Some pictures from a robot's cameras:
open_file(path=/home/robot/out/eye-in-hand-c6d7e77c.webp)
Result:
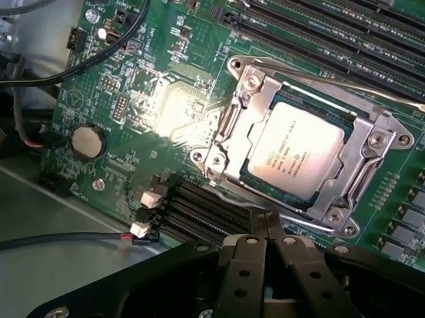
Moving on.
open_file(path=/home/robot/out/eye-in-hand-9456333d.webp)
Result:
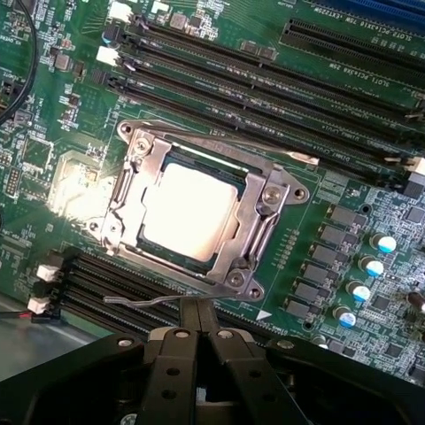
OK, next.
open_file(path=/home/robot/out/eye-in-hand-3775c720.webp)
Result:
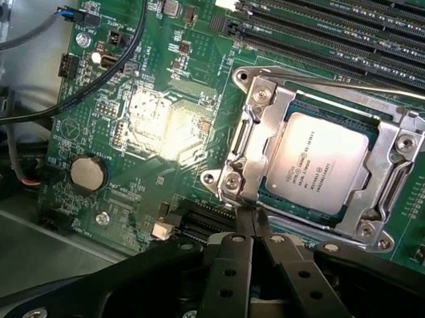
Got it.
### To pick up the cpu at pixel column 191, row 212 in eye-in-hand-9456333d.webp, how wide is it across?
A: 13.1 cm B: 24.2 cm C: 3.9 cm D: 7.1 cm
C

